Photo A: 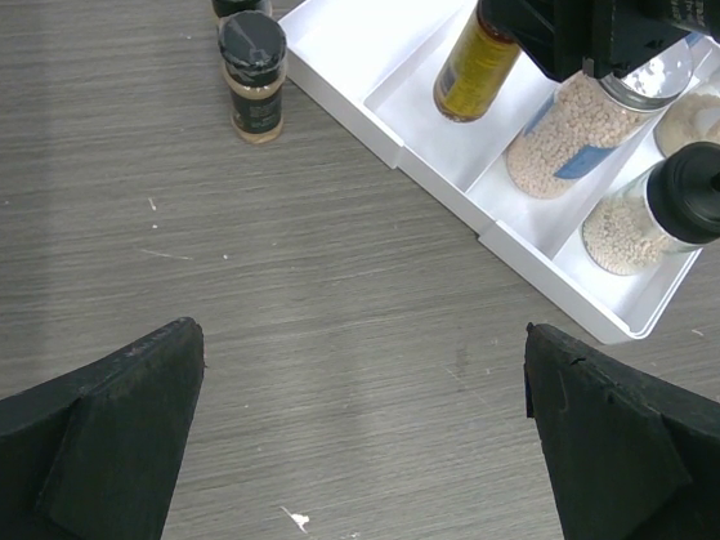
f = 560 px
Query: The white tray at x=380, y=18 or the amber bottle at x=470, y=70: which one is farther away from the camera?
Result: white tray
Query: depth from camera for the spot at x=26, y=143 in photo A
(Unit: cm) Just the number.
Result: 41.1
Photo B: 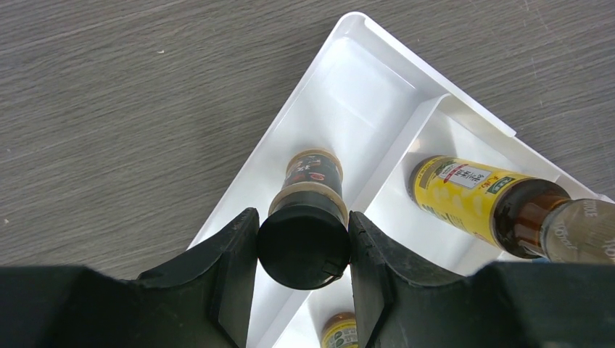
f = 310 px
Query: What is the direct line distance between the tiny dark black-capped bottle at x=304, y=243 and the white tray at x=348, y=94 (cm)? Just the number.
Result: 14.1
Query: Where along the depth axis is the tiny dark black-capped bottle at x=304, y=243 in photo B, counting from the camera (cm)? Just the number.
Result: 12.2
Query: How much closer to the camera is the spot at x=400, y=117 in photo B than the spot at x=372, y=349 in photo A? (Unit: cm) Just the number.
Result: 16.9
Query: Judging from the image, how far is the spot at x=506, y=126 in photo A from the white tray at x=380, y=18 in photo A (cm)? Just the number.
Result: 14.2
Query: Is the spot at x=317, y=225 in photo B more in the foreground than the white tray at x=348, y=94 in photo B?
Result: Yes.
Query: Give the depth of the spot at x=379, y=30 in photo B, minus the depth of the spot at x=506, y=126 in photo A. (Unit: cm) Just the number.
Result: -26.9
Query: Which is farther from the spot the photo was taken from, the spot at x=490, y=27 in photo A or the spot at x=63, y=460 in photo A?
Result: spot at x=490, y=27 in photo A
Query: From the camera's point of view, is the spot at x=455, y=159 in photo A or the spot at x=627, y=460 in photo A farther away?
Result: spot at x=455, y=159 in photo A
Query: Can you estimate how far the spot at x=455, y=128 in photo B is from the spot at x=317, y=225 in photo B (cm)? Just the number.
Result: 16.8
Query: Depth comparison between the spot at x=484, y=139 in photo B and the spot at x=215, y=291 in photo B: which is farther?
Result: spot at x=484, y=139 in photo B
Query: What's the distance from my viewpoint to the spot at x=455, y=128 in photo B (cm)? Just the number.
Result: 23.6
